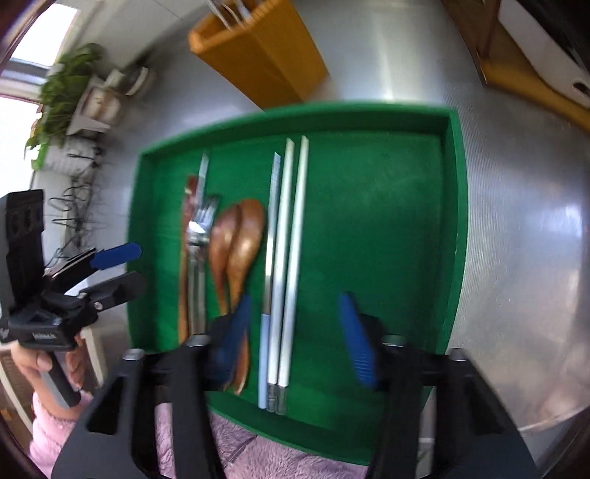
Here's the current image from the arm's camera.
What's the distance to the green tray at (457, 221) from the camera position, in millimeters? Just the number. 102
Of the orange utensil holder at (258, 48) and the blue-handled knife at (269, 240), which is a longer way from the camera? blue-handled knife
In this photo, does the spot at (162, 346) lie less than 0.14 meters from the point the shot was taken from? no
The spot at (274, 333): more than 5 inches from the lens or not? yes
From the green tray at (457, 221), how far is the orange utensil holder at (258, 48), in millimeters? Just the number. 167
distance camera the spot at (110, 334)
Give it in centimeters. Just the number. 36.6
